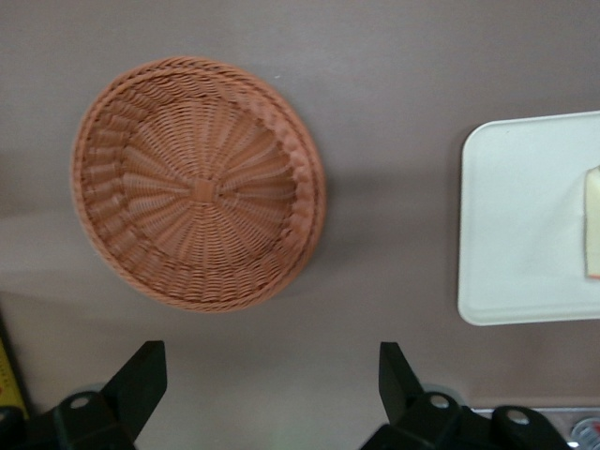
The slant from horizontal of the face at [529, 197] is 0 degrees.
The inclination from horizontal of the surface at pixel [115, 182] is 51 degrees.
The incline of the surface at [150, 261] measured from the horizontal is 54 degrees.
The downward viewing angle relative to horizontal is 72 degrees.
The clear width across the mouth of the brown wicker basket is 11 inches.
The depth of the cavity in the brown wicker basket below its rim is 2 inches.
